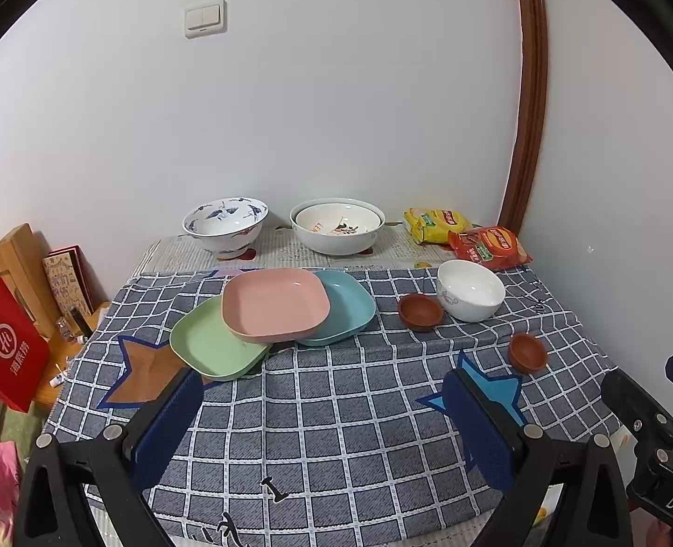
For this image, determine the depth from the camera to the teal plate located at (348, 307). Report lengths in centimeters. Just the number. 45.7
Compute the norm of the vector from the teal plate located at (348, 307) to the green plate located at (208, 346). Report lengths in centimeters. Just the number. 22.4
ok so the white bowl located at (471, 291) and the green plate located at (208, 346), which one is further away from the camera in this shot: white bowl
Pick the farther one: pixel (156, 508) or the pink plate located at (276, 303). pink plate located at (276, 303)
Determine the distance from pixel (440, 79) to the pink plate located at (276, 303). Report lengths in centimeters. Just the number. 63.6
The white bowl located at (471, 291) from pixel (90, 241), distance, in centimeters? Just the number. 95.6
